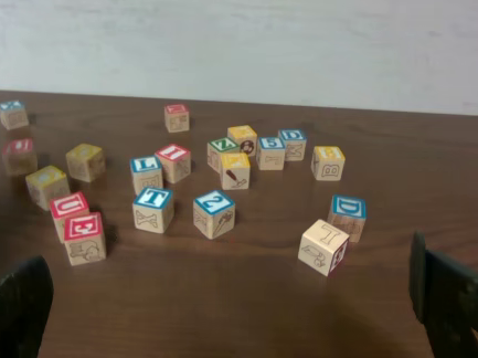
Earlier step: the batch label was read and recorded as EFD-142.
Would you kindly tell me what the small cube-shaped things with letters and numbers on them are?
They are toy alphabet blocks.
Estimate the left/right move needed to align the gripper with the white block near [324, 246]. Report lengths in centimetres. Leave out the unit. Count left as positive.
-7.9
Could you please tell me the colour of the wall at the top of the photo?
Pale grey or white
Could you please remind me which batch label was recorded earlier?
The batch label recorded earlier was EFD-142.
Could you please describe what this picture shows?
Many small lettered and numbered toy blocks are scattered across a dark brown surface in front of a pale wall, with dark gripper parts at the left and right edges.
